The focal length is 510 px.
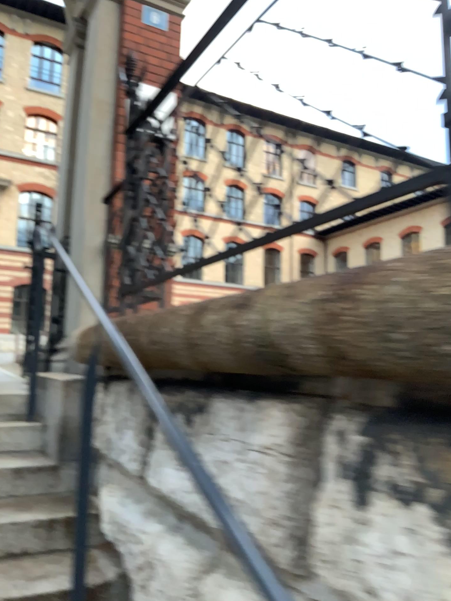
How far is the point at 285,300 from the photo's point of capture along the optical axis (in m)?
0.93

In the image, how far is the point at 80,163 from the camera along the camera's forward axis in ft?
13.4

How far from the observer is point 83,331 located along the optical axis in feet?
5.98

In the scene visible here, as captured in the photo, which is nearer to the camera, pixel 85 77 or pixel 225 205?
pixel 225 205

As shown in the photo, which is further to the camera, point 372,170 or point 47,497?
point 47,497

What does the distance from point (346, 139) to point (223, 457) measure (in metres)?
0.79

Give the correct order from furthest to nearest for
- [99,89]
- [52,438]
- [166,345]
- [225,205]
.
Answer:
[99,89] > [52,438] > [225,205] > [166,345]

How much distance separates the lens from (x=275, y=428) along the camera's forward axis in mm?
1097

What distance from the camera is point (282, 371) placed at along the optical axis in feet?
3.32

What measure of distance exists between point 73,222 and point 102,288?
78 cm

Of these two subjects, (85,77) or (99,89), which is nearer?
(99,89)

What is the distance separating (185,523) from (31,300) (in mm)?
1888

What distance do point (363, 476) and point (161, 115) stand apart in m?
1.77

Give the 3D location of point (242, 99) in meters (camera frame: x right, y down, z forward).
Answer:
(0.05, -0.59, 1.48)

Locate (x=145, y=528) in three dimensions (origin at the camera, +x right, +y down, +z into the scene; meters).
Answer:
(-0.26, 0.74, 1.66)

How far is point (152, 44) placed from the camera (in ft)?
13.3

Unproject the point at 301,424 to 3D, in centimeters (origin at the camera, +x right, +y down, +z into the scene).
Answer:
(16, 26, 106)

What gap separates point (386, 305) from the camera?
710mm

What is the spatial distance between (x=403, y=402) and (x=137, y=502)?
1.23 metres

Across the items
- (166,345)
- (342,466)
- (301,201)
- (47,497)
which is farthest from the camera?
(47,497)

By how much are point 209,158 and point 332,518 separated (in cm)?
118

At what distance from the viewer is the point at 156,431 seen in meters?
1.64

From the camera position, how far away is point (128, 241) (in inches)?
96.4
